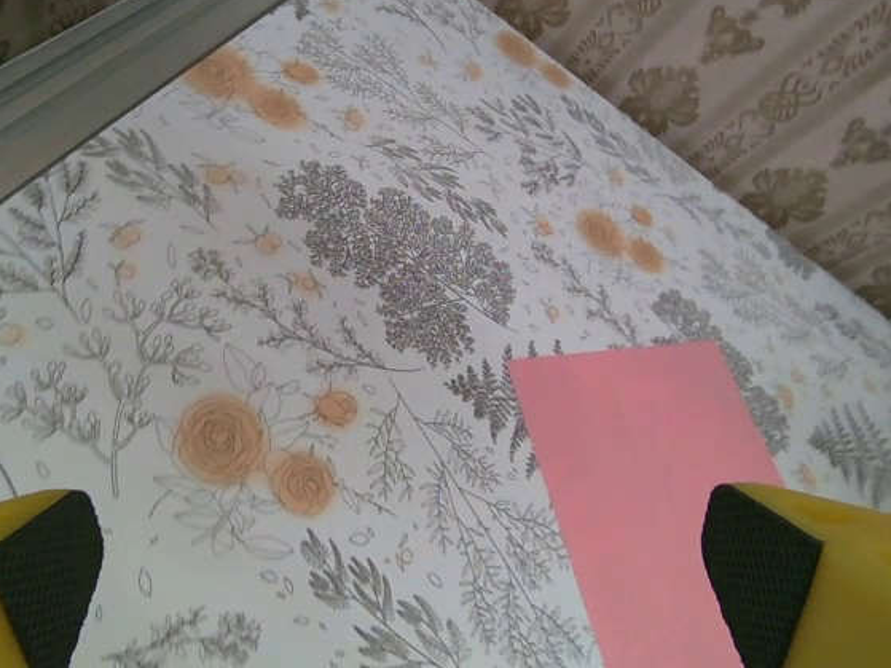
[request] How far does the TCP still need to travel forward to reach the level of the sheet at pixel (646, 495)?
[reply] ~0.196 metres
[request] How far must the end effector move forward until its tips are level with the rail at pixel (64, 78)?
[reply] ~0.291 metres
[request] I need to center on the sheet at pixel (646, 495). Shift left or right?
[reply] Right
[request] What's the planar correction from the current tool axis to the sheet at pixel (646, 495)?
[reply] 0.145 metres right and 0.189 metres down
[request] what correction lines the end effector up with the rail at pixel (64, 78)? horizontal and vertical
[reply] 0.184 metres left and 0.026 metres up
